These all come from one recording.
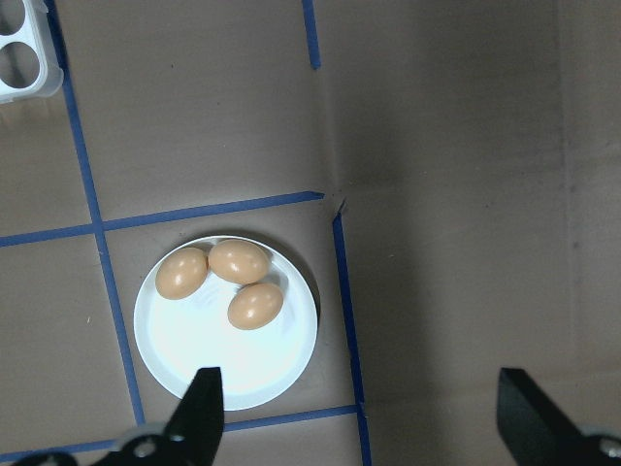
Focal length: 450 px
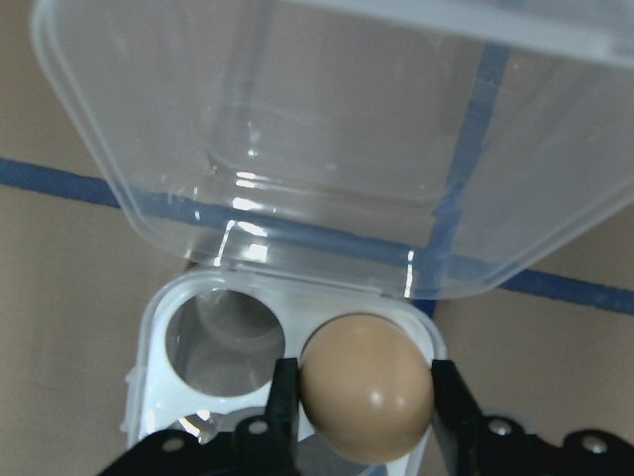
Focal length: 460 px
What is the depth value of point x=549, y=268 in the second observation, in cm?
24.0
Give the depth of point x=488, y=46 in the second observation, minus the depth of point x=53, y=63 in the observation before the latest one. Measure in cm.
-20.4
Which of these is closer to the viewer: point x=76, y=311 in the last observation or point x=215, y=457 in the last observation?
point x=215, y=457 in the last observation
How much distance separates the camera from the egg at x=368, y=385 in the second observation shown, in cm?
12.7
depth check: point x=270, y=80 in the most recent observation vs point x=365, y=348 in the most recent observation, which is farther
point x=270, y=80 in the most recent observation
